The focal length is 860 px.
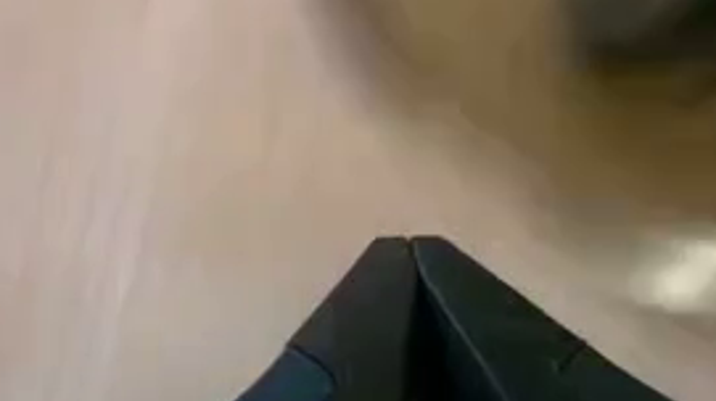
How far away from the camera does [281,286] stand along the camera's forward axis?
115mm

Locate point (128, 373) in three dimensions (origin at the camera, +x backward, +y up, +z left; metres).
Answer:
(-0.107, -0.021, 0.029)

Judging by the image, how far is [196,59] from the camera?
127mm

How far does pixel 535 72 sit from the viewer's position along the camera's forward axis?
0.129 meters

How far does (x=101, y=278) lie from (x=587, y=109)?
0.240 feet

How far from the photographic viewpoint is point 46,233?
0.113m

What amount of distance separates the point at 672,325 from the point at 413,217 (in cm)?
3.9

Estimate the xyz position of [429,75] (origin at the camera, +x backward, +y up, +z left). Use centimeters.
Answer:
(-13.0, 1.9, -1.1)

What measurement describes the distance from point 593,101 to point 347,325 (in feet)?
0.216

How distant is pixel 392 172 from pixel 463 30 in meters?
0.026

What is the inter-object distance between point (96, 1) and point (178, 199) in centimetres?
3.6

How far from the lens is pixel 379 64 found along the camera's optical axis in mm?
131

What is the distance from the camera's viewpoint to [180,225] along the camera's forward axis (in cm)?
11.6

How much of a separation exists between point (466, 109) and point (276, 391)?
71 mm

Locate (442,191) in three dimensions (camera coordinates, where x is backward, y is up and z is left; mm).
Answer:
(-123, 2, -12)

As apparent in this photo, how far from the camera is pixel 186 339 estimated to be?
110mm

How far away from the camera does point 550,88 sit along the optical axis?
5.05 inches

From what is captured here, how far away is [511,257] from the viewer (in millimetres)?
120
